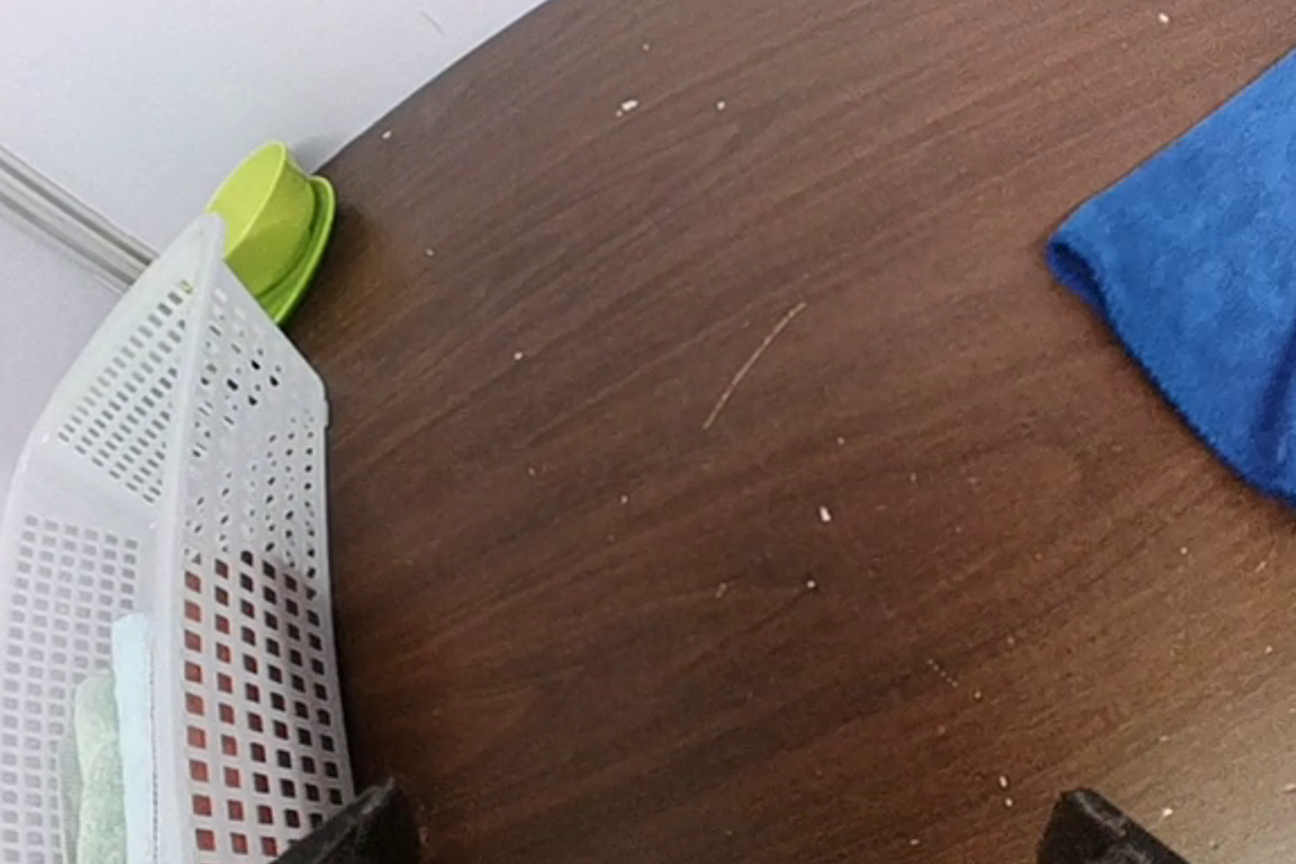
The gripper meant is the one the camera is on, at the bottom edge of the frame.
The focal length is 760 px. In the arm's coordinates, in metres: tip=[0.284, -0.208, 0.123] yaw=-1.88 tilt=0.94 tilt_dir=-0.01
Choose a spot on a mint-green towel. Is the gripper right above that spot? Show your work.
Mint-green towel: at (106, 777)
Spot straight below the gripper: (883, 820)
Gap right in the image ≈ -0.333 m
Gap up in the image ≈ -0.019 m, after correcting for the viewing angle (in raw pixels, the point is above the landing spot)
Image right, in the arm's axes = (cos(yaw), sin(yaw)) = (cos(-1.88), sin(-1.88)) = (-0.304, -0.953)
Image up, in the arm's axes = (-sin(yaw), cos(yaw)) = (0.953, -0.304)
Move = gap right · image right + gap up · image up = -0.333 · (-0.304, -0.953) + (-0.019) · (0.953, -0.304) = (0.083, 0.323) m
New position = tip + move = (0.284, -0.208) + (0.083, 0.323) = (0.367, 0.115) m
Distance to move = √(0.083² + 0.323²) = 0.333 m
Lined up (within 0.02 m)? 0.333 ≥ 0.02, so no
